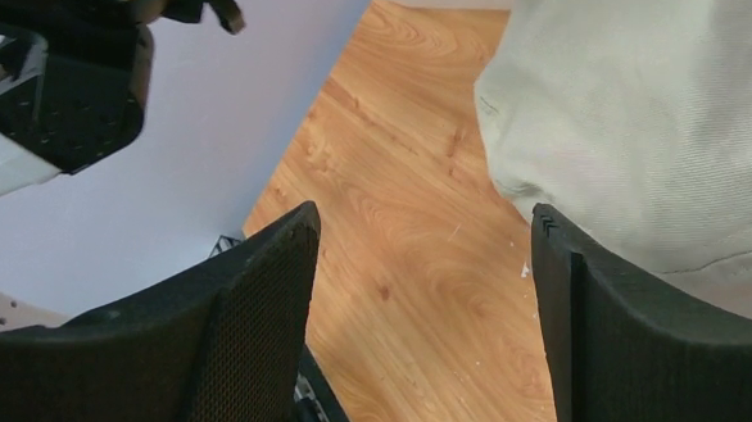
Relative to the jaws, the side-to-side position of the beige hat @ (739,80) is 8 cm to the right.
